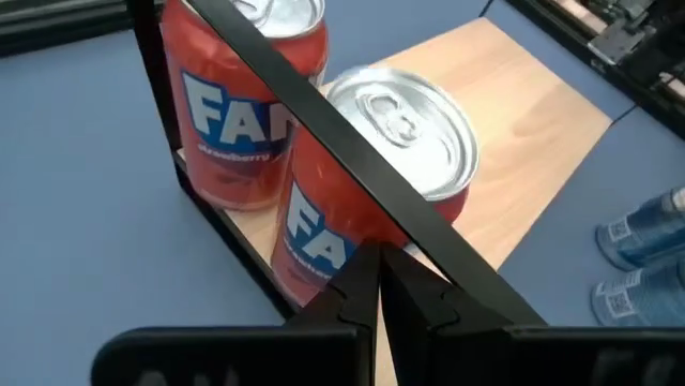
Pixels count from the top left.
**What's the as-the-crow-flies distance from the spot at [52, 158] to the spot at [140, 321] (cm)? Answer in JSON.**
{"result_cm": 13.2}

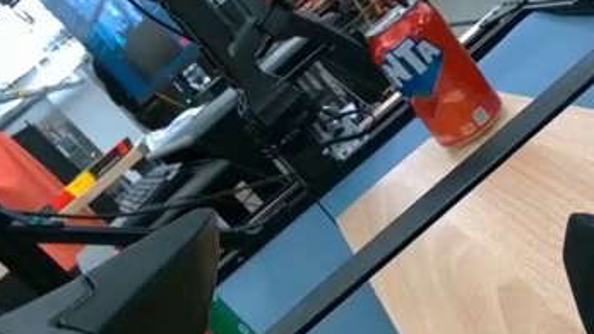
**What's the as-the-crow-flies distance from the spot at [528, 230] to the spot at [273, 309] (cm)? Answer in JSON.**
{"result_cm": 34.4}

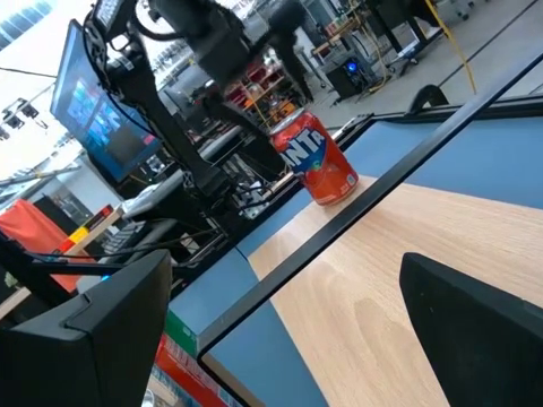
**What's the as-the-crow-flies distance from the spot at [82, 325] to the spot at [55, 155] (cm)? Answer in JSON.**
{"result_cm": 432.6}

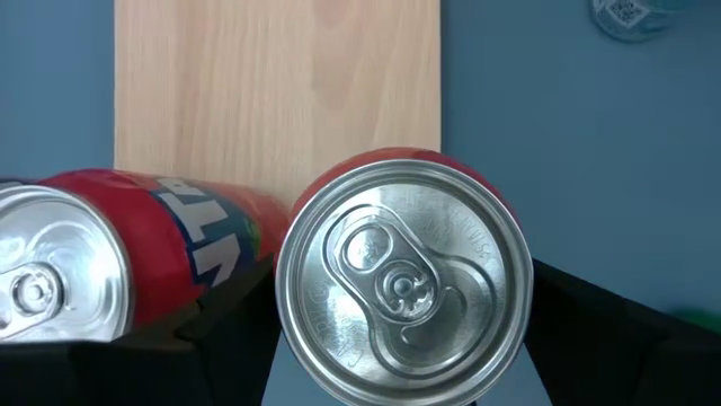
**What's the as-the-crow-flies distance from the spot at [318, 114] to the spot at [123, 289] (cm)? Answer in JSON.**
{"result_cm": 13.9}

